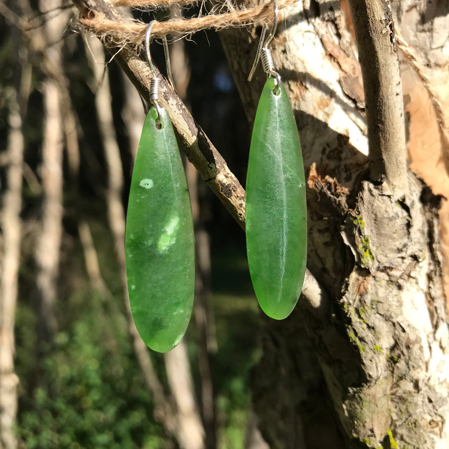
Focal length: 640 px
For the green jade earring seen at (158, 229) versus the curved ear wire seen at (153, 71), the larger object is the green jade earring.
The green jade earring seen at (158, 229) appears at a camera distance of 12.1 centimetres.
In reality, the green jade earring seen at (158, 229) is 1.2 centimetres wide.
